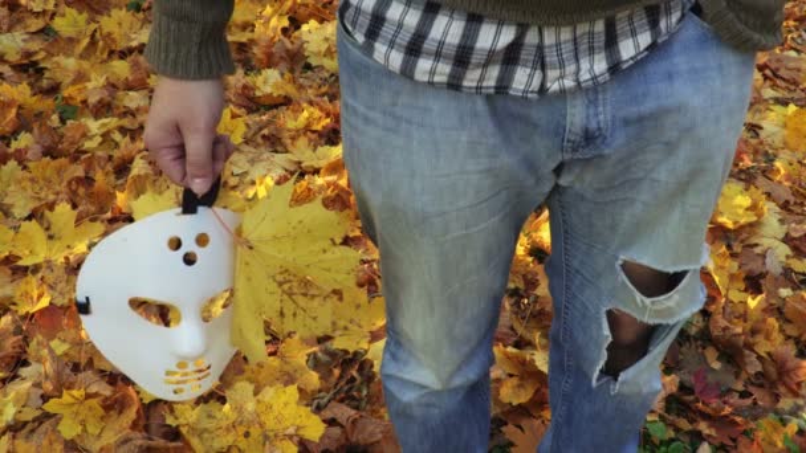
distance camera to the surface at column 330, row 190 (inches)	75.8
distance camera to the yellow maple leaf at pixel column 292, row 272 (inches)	52.5
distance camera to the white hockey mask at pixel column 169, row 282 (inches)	49.8
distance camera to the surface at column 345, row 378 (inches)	65.6
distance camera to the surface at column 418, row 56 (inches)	40.0
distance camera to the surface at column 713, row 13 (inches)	40.8
